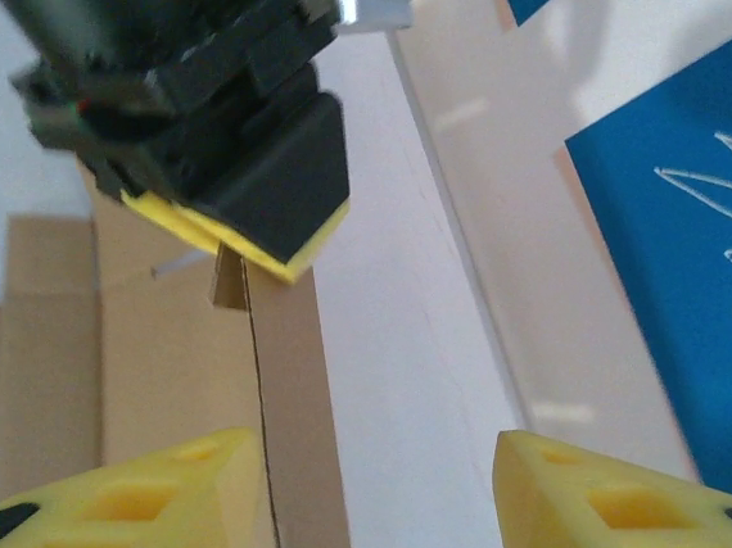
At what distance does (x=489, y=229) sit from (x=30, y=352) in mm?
414

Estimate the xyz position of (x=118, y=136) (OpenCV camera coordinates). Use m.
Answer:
(-0.063, -0.035, 0.128)

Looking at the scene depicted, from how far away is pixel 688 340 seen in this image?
390 millimetres

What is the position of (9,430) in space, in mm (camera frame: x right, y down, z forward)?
(-186, 82, 262)

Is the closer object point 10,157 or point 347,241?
point 10,157

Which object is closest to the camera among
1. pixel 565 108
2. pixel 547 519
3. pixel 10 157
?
pixel 547 519

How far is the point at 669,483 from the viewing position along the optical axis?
0.228ft

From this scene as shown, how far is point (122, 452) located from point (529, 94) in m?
0.446

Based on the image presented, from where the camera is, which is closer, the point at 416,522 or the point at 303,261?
the point at 303,261

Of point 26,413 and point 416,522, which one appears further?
point 416,522

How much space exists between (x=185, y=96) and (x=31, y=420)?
243 mm

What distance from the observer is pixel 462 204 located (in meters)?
0.551

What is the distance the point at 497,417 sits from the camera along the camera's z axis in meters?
0.470

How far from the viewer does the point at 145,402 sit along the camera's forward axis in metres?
0.303

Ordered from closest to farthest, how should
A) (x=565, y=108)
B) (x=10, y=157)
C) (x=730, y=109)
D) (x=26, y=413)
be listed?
(x=26, y=413) < (x=10, y=157) < (x=730, y=109) < (x=565, y=108)

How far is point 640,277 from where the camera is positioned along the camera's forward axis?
415 mm

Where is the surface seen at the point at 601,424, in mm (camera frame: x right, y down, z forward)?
(214, 136, 453)

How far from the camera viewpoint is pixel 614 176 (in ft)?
1.390

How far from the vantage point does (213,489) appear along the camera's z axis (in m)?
0.070

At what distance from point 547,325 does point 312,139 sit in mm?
394

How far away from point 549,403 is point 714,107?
29.2cm

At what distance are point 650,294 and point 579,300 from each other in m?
0.062

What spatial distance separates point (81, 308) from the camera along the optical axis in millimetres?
301
